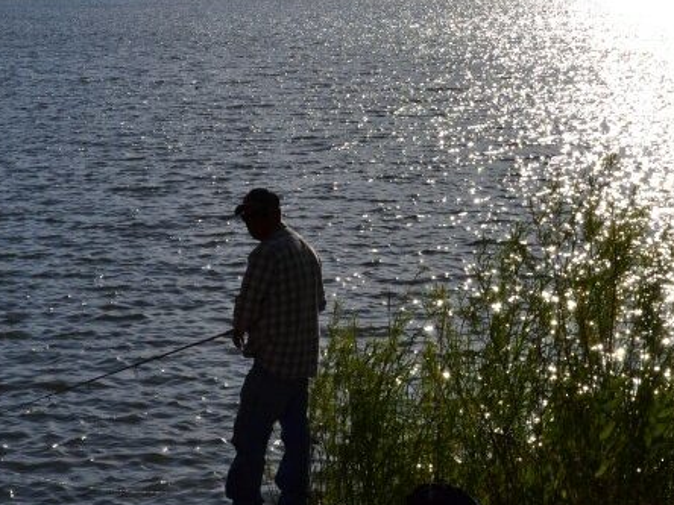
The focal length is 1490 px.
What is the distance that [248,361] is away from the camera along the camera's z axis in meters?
20.1

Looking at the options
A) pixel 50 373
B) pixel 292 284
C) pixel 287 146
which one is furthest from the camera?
pixel 287 146

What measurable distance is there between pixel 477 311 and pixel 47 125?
4083 cm

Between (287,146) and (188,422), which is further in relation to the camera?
(287,146)

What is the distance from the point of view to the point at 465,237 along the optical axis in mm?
28939

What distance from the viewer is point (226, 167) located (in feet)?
130

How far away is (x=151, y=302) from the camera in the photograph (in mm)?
24050

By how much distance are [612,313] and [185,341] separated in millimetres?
11707

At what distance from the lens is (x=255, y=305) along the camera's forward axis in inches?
419

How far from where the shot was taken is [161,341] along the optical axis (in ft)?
70.7

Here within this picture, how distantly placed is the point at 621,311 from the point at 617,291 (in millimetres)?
178

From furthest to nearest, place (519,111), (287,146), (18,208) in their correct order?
(519,111), (287,146), (18,208)

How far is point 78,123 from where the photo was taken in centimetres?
5163

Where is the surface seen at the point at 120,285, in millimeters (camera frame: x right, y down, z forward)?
(-3623, 552, 25300)

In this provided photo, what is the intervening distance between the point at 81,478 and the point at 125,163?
25.4 m

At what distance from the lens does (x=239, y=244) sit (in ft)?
93.9

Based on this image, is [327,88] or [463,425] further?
[327,88]

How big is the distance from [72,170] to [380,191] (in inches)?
369

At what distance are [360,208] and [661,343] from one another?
21.6 m

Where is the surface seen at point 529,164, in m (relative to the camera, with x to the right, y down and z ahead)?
(5.18, -2.37, 40.04)

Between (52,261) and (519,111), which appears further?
(519,111)

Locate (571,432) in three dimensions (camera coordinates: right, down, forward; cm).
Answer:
(158, 121, 1005)

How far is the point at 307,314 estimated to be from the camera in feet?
35.2
